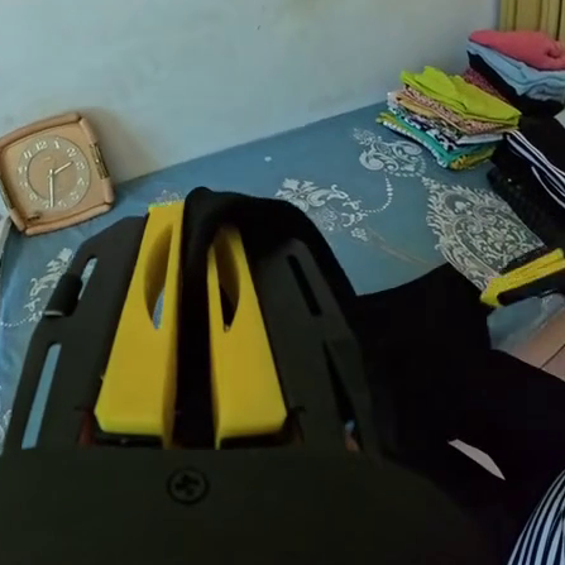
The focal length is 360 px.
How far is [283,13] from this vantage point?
1.055 m

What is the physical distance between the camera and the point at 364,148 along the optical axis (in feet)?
4.252

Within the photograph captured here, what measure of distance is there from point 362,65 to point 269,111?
1.529 ft

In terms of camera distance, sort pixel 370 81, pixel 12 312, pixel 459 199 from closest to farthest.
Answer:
pixel 12 312
pixel 459 199
pixel 370 81

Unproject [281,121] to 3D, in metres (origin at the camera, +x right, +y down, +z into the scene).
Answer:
(0.016, -0.647, 1.367)

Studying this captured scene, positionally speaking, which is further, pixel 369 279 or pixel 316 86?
pixel 316 86

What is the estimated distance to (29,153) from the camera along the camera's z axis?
3.152ft

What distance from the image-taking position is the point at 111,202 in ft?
3.721

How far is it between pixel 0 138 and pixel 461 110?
5.232 ft

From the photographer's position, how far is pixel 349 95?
1411mm

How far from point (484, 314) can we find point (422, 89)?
80.8 cm

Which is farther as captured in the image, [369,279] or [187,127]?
[187,127]

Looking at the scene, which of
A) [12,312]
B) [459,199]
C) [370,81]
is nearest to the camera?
[12,312]

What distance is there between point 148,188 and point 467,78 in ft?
4.765

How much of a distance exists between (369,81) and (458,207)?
0.738 metres

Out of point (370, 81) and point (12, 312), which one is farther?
point (370, 81)

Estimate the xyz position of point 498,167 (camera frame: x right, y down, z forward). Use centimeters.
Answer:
(73.1, -33.3, 104.8)

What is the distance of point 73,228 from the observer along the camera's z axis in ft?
3.615

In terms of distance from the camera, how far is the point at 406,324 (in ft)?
2.738

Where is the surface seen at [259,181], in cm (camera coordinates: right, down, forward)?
(-7.2, -34.7, 120.3)

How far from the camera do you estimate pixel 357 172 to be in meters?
1.206

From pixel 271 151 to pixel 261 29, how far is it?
462mm

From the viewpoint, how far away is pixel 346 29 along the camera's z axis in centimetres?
119.5
